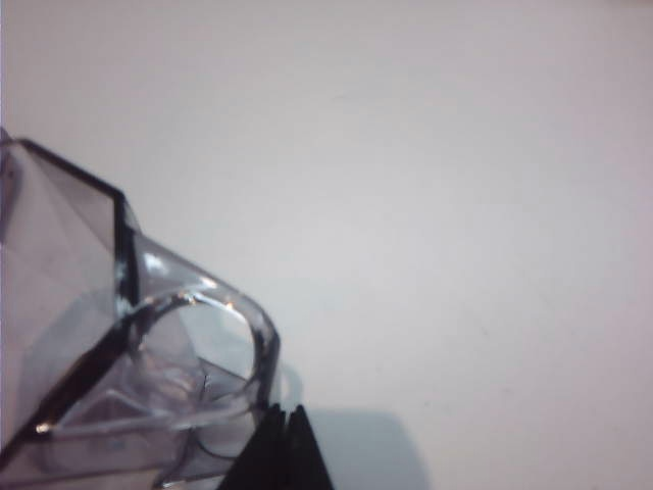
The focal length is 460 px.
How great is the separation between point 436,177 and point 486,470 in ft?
0.46

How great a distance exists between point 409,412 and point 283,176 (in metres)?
0.13

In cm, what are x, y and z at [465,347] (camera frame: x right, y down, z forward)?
(5.6, 4.4, 19.5)

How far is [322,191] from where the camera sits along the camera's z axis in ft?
0.78

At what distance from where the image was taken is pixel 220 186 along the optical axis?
0.786ft

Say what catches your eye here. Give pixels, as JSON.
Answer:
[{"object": "water cup", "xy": [122, 336]}]

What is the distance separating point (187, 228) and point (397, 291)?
0.346 ft

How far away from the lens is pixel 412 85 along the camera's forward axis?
28.3cm

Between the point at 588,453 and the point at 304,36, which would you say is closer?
the point at 588,453

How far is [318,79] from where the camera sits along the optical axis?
0.28 m

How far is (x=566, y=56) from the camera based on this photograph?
30.0 centimetres

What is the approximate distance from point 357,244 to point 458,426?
9.0 centimetres

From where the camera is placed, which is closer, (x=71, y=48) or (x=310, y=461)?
(x=310, y=461)

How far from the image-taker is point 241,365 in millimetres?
190

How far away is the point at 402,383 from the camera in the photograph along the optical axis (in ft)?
0.61

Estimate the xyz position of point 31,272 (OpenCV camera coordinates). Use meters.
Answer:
(-0.134, 0.013, 0.208)

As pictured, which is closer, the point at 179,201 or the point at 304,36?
the point at 179,201

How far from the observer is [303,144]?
0.840ft
